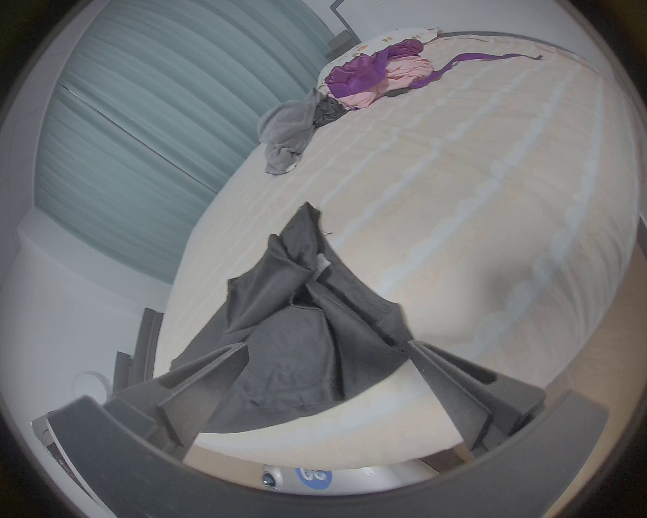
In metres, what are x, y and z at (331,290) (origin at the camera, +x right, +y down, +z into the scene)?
(0.008, 0.030, 0.164)

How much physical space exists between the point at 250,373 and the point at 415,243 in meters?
0.222

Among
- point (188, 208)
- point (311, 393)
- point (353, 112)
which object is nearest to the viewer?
point (311, 393)

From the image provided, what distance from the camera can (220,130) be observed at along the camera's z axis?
1.114 m

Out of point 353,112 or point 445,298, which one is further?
point 353,112

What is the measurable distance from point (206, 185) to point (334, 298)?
1.821 m

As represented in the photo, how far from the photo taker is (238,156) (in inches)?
52.14

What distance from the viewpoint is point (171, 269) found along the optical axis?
1.939 metres

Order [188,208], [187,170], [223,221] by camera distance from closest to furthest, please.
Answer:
[223,221] → [187,170] → [188,208]

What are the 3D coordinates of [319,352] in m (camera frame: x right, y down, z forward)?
(-0.003, 0.080, 0.139)

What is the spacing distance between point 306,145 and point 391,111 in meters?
0.233

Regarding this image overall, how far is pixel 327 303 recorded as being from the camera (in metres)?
0.149

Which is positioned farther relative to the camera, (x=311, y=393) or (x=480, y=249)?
(x=311, y=393)

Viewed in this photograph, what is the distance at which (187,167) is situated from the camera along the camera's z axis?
3.963ft

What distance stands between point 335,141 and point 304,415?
420 millimetres

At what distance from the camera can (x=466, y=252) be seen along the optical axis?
0.107 metres

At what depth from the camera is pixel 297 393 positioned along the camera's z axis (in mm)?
130

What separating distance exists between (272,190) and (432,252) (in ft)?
1.221

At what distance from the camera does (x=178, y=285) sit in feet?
2.451

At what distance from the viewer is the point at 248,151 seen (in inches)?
51.93

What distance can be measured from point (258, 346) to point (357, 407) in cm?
12.8

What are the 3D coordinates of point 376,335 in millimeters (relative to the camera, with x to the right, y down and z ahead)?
(39, 56, 118)

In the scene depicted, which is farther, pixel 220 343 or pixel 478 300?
pixel 220 343
